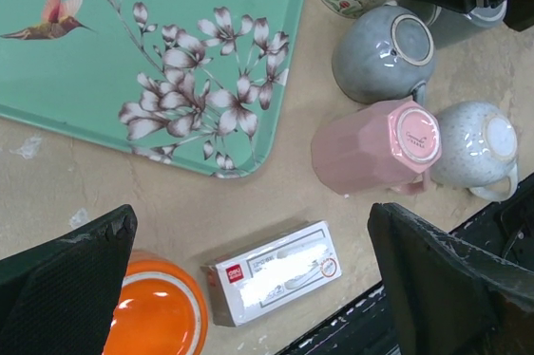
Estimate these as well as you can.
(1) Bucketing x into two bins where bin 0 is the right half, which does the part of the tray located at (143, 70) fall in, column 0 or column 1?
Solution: column 1
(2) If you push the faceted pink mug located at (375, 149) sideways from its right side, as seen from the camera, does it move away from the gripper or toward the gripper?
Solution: toward the gripper
